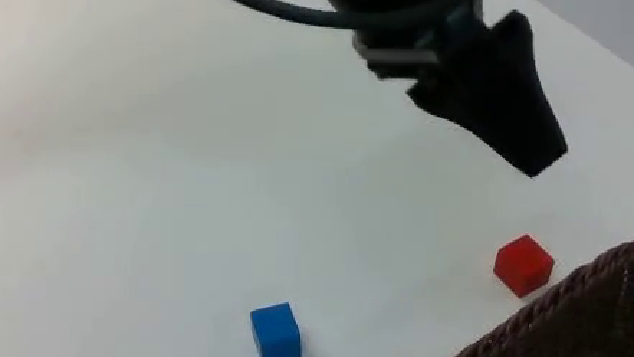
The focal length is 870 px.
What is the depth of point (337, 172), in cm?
72.2
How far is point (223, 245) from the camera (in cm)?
66.8
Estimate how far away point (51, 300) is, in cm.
63.3
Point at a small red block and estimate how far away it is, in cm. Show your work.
Position in the image: (524, 267)
Endpoints: (506, 284), (540, 248)
Apparent size = √((540 - 506)² + (284 - 248)²) = 50 px
True size ≈ 3.6 cm
Depth = focal length × true size / apparent size = 870 × 3.6 / 50 = 62.6 cm
